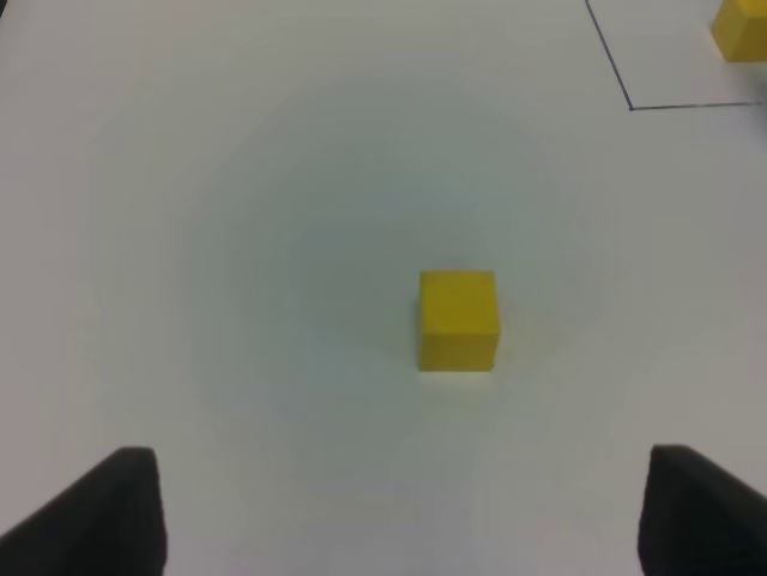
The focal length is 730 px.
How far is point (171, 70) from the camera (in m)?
0.530
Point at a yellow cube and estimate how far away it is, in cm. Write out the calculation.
Pixel: (458, 319)
Opposite edges: (459, 270), (459, 372)
Span in pixels = 372 - 270 = 102 px
Real span ~ 5.5 cm
Distance = focal length * real span / span in pixels = 730 * 5.5 / 102 = 39.4 cm
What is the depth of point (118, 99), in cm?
51.2
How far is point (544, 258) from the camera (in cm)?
43.7
